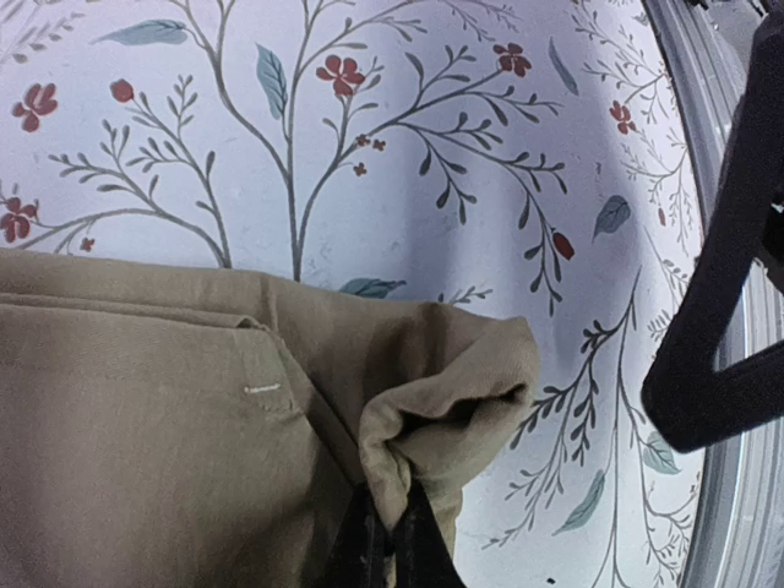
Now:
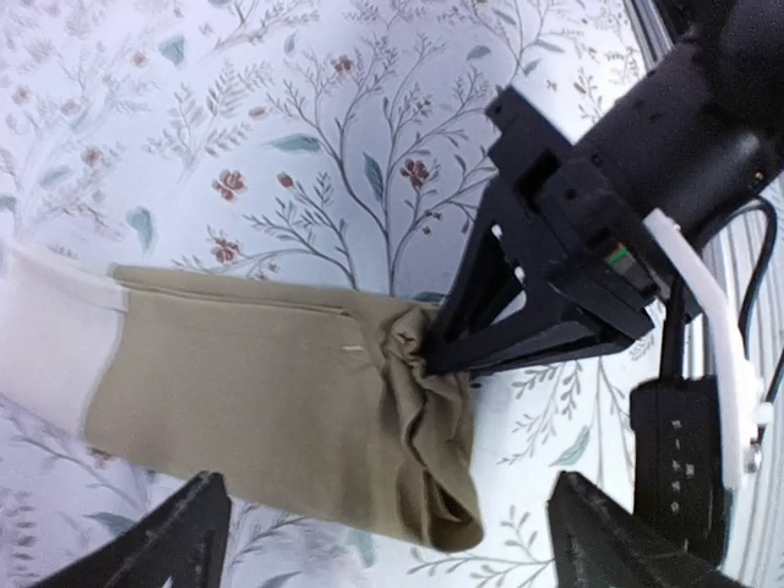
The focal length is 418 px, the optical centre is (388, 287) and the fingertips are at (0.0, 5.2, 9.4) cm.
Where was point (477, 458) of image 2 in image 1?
[458, 548]
